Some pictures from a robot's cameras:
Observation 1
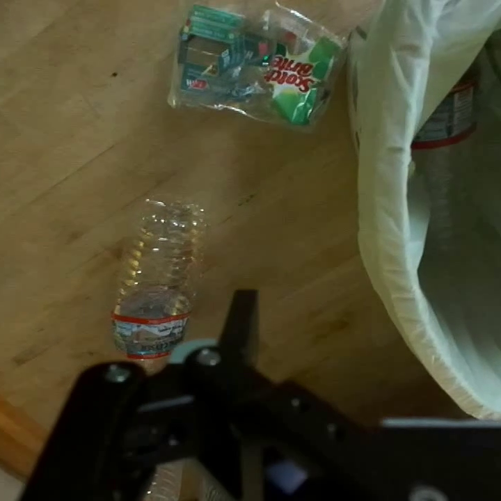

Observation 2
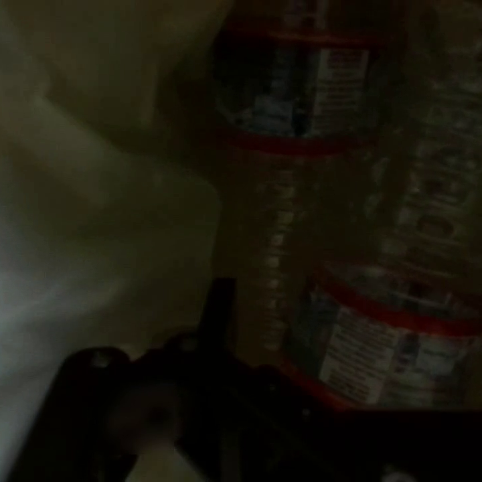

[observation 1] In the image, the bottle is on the left.
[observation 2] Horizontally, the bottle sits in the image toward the right.
